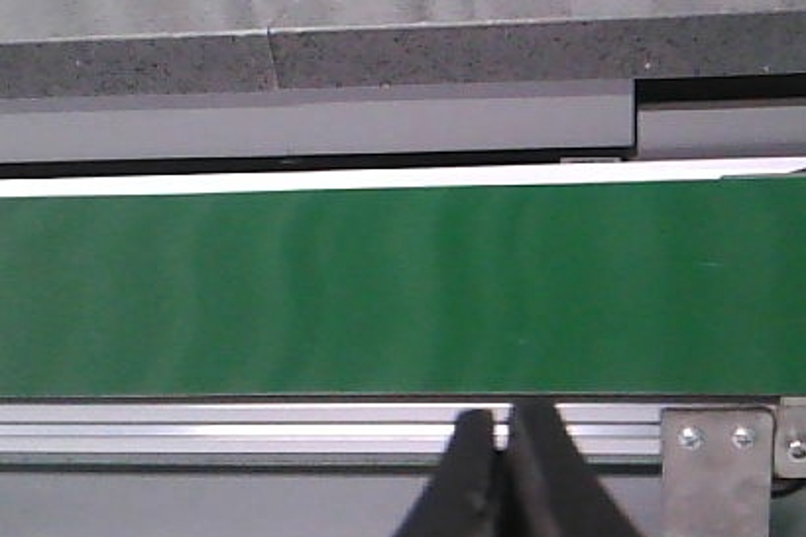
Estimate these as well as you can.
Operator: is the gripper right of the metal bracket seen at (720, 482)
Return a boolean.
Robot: false
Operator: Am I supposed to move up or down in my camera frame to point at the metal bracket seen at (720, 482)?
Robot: down
